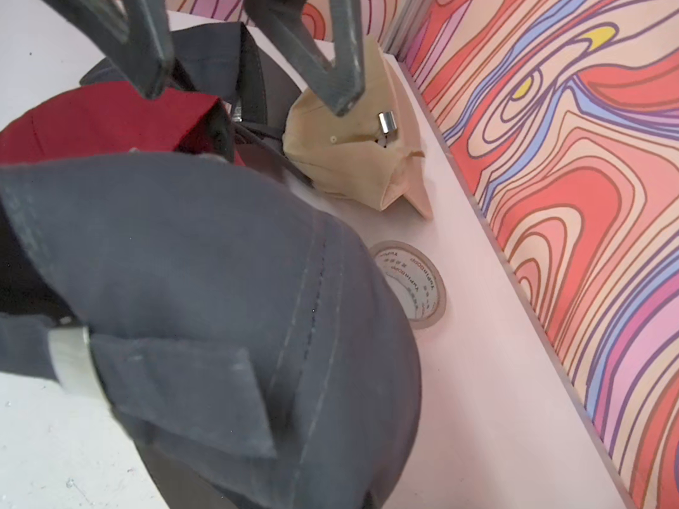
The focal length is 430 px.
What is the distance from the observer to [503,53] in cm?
61.7

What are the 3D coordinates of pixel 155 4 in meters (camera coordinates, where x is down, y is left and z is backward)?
(-0.061, 0.048, -0.115)

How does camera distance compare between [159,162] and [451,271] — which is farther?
[451,271]

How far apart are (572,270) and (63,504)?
56.1 centimetres

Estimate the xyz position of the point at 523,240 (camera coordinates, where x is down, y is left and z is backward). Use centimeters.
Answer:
(-1.8, -26.1, -59.7)

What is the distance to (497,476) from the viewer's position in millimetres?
408

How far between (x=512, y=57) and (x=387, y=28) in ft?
0.85

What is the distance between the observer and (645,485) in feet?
1.52

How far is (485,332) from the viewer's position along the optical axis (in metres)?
0.51

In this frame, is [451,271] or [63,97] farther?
[451,271]

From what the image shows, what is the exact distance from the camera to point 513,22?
23.73 inches

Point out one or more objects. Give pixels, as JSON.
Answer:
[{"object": "metal buckle", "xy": [70, 362]}, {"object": "strap", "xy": [186, 393]}]

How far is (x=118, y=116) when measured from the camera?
0.34m

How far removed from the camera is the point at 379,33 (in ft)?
2.54

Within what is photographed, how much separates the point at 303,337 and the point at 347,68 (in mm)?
106

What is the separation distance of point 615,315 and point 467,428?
0.23 metres

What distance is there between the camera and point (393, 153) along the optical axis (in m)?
0.45

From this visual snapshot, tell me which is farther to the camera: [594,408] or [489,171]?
[489,171]
